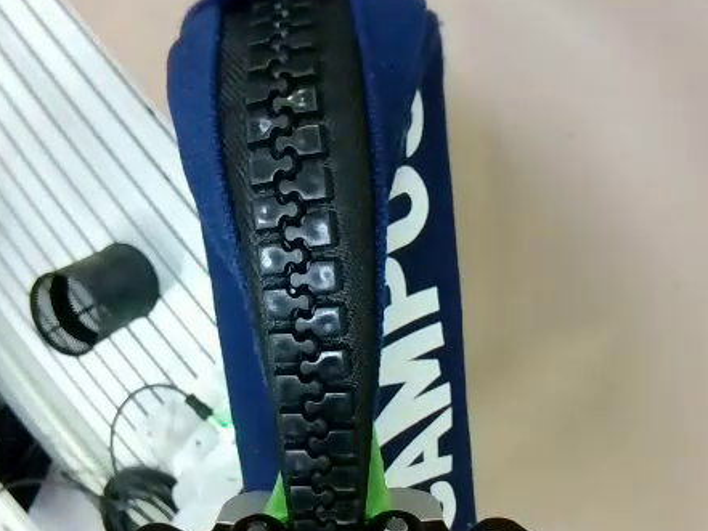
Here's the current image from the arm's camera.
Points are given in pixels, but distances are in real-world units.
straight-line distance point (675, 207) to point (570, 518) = 21.0 cm.
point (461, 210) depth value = 31.4 cm.
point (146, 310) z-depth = 52.6 cm.
